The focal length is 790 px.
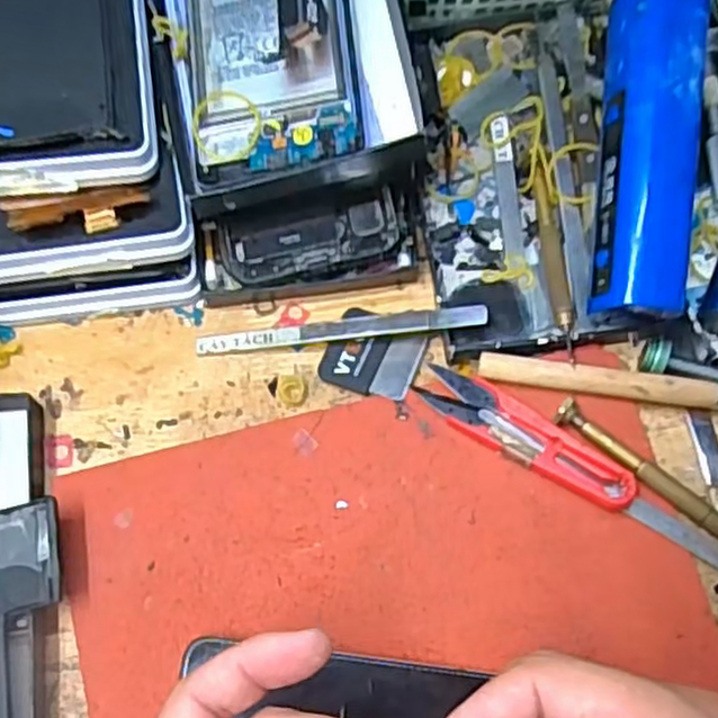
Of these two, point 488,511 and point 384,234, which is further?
point 384,234

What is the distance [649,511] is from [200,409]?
0.20m

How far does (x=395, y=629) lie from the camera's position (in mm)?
307

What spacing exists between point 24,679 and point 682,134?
1.111ft

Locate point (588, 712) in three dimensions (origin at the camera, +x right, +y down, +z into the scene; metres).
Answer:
(0.061, 0.094, 0.197)

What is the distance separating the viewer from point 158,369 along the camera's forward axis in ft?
1.21

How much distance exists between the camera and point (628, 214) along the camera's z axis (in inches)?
13.35

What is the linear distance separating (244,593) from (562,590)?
0.431 ft

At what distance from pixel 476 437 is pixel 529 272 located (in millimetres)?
85

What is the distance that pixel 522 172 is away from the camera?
1.302 feet

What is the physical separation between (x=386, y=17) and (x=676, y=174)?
14.2 cm

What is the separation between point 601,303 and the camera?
34.2cm

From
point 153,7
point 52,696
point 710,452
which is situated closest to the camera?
point 52,696

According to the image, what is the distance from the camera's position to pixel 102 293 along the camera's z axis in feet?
1.22

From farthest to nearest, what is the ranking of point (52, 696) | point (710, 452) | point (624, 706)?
point (710, 452), point (52, 696), point (624, 706)

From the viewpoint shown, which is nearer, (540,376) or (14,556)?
(14,556)

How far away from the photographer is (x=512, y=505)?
1.083ft

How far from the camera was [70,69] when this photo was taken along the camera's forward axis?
374mm

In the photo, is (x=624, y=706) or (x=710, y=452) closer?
(x=624, y=706)

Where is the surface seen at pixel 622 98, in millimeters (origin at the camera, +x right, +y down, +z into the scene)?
(105, -98, 347)

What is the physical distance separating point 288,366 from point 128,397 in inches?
2.89

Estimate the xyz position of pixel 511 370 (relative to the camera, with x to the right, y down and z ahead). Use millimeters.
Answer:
(65, 8, 348)

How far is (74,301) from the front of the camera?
372mm
